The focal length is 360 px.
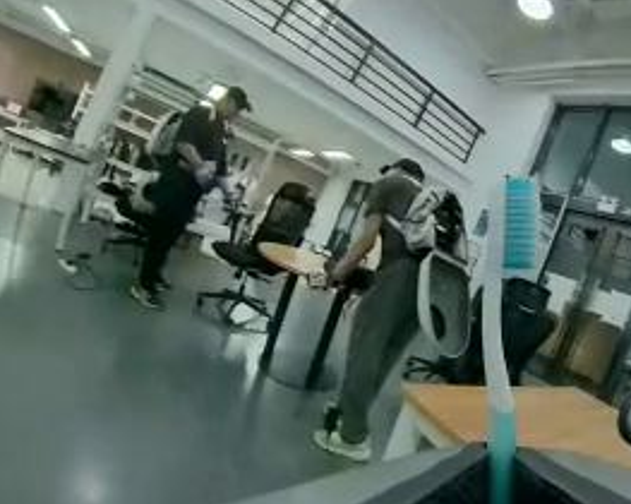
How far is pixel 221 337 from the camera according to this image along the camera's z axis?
2.829 m

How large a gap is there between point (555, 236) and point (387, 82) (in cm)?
349.6

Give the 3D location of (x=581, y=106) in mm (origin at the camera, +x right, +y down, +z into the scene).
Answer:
(4124, -2592, 4643)

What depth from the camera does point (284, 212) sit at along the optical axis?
3770 mm

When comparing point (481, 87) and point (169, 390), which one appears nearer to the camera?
point (169, 390)

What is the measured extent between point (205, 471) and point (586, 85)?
20.930 ft

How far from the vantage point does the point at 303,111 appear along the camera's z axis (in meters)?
5.394

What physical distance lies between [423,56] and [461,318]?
5.343 meters

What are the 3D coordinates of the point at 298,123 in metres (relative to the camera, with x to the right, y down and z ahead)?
(-0.345, -2.043, 6.033)

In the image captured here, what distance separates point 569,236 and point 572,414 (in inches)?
172.87

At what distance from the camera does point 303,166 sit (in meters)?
9.699

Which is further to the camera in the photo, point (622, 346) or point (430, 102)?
point (430, 102)

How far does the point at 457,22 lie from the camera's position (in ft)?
17.288

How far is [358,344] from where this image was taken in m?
1.696

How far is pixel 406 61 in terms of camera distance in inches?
210.05

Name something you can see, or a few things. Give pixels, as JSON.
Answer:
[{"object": "toothbrush", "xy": [500, 435]}]

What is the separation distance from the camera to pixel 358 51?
5.212 meters

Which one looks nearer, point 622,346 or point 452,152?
point 622,346
